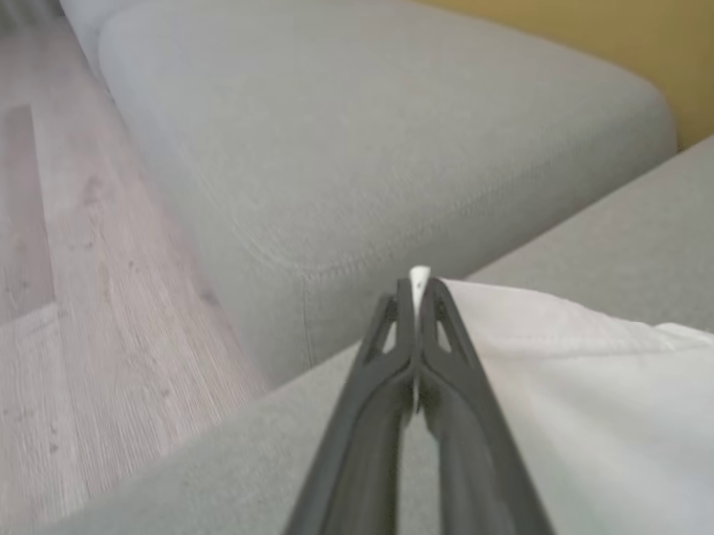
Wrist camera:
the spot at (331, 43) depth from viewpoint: 70cm
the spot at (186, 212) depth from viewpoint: 57cm
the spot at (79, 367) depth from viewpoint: 80cm
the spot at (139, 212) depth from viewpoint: 111cm
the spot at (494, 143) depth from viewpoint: 46cm
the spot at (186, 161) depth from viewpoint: 56cm
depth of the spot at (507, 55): 60cm
